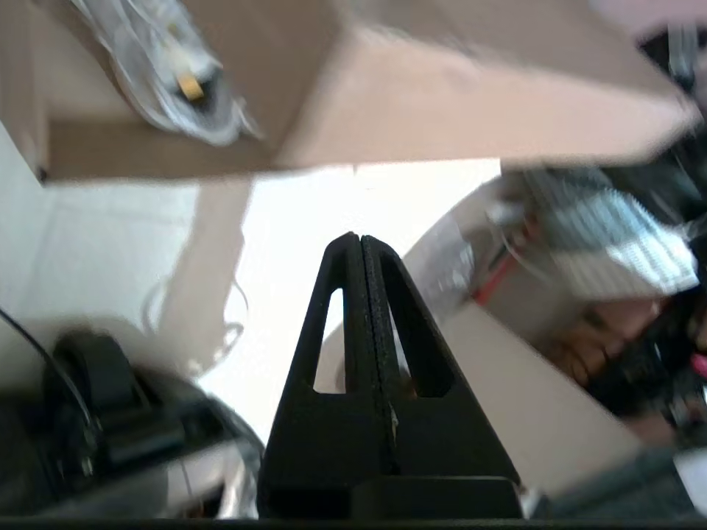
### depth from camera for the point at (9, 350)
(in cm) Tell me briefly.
The camera is separated from the point at (9, 350) by 58.7cm.

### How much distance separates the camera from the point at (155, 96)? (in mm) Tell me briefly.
Seen from the camera, the point at (155, 96) lies at a depth of 380mm.

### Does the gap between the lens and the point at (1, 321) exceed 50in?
nope

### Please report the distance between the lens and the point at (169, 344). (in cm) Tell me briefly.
The point at (169, 344) appears at a camera distance of 72.1cm.

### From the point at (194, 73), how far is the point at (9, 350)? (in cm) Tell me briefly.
The 3D distance between the point at (194, 73) and the point at (9, 350) comes to 46.2cm.

